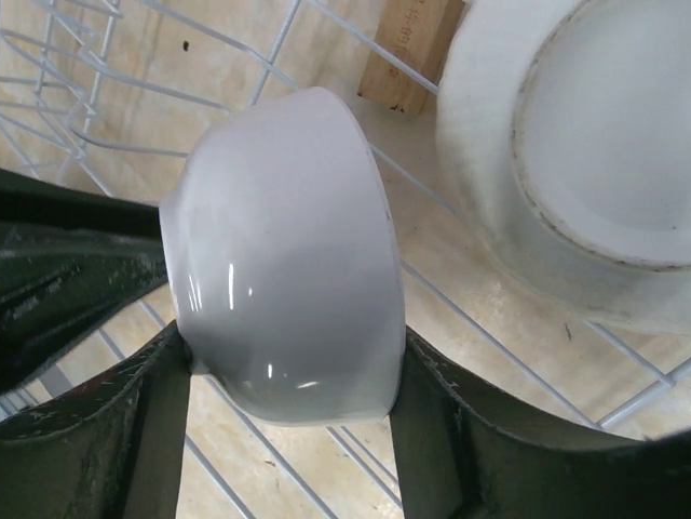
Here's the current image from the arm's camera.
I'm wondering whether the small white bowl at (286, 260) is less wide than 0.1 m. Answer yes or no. Yes.
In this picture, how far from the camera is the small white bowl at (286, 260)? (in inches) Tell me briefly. The estimated depth of the small white bowl at (286, 260) from the camera is 4.4 in.
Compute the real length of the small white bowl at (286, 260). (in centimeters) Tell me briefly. From one end to the other, the small white bowl at (286, 260) is roughly 9.0 cm.
